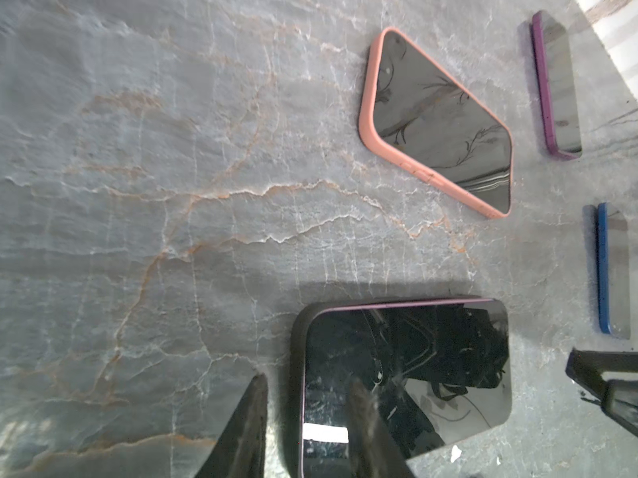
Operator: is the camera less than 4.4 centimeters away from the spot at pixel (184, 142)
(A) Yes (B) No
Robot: B
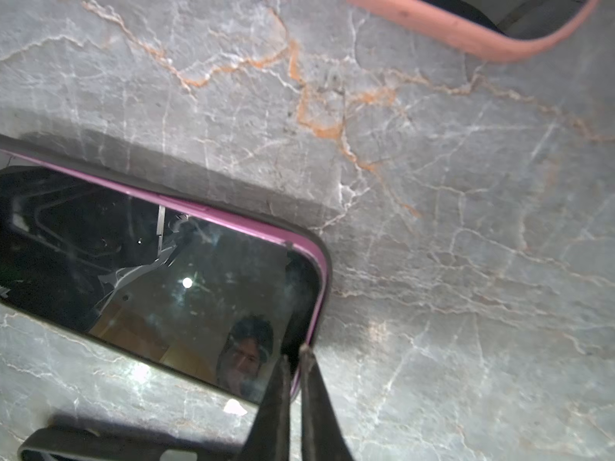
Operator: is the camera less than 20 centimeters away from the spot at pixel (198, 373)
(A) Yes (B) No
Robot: A
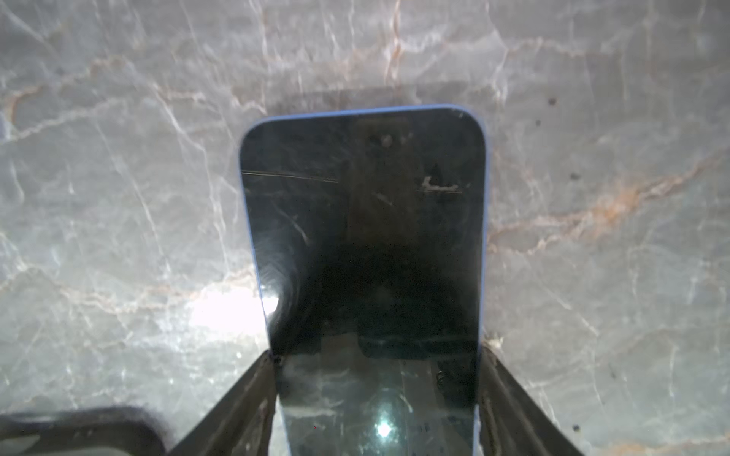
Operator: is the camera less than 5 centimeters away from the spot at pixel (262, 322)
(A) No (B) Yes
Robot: A
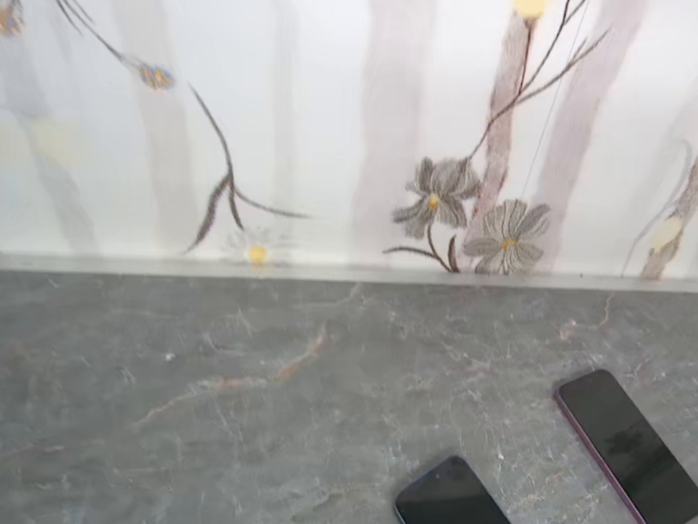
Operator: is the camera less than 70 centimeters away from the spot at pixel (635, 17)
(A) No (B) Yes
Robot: B
